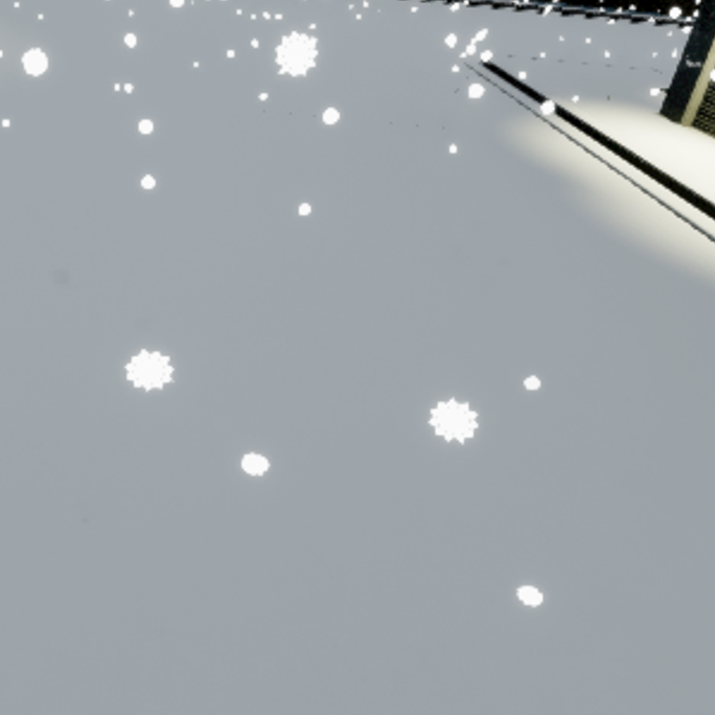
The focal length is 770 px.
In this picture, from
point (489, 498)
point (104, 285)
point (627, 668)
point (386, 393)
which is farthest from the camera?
point (104, 285)

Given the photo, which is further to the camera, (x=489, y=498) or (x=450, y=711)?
(x=489, y=498)

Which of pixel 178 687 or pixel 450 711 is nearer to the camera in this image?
pixel 178 687

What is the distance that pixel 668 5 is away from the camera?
42.0 m

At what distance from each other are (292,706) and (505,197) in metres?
9.77

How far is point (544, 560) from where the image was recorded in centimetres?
545

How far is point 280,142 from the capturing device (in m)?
13.2

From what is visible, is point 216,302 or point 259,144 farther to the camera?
point 259,144

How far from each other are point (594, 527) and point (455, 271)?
14.2ft

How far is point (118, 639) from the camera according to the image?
161 inches

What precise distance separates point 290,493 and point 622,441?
10.0 ft

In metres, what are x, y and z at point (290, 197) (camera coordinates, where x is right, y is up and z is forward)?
(-1.02, 2.27, 10.89)

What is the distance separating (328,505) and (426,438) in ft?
4.19

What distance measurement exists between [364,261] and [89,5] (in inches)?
763

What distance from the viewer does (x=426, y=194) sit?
39.2 ft

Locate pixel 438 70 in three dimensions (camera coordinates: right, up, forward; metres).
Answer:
(1.97, 7.67, 21.35)

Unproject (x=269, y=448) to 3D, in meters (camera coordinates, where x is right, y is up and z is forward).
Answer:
(-0.71, -0.70, 5.86)

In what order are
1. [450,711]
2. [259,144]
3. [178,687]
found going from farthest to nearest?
[259,144] → [450,711] → [178,687]

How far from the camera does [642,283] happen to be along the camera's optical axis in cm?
1022

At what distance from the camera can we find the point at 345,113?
1568cm

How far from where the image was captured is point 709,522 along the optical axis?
6236mm

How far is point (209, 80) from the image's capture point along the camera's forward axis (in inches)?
654

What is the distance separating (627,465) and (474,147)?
9.46 metres
